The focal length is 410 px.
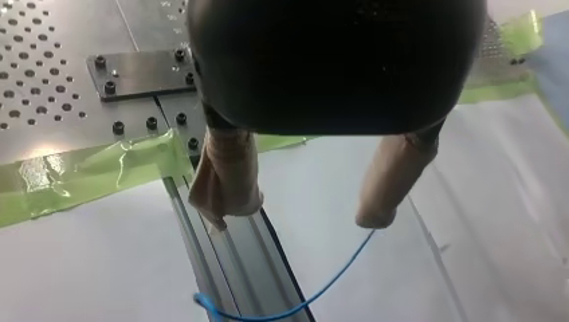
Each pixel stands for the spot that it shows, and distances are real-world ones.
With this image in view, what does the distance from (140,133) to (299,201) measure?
0.170 metres

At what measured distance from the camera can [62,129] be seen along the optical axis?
1.153 ft

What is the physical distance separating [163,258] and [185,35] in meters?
0.256

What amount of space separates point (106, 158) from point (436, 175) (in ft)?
1.312

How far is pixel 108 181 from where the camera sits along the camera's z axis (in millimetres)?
347

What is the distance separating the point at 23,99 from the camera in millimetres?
349

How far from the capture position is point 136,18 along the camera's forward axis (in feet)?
1.446

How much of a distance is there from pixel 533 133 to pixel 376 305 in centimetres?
47.6

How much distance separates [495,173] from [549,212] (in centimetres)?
11.2

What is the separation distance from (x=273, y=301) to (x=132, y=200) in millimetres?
151

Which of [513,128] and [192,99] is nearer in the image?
[192,99]

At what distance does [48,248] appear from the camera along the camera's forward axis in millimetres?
307

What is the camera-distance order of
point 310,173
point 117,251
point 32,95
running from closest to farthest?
point 117,251 < point 32,95 < point 310,173

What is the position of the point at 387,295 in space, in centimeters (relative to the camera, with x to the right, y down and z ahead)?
(10.1, 12.6, 42.2)

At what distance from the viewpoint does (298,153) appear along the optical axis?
45.2 centimetres

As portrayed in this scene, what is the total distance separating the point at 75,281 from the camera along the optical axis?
305 millimetres

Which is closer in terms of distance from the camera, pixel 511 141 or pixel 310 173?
pixel 310 173

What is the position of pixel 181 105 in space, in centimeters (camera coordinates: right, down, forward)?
(-10.9, -6.9, 41.4)

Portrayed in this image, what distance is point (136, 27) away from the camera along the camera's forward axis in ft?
1.427

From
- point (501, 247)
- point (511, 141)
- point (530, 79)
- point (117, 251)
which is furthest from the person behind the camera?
point (530, 79)

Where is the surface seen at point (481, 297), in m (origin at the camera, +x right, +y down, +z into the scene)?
(0.226, 0.146, 0.483)

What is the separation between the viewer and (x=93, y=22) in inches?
16.32
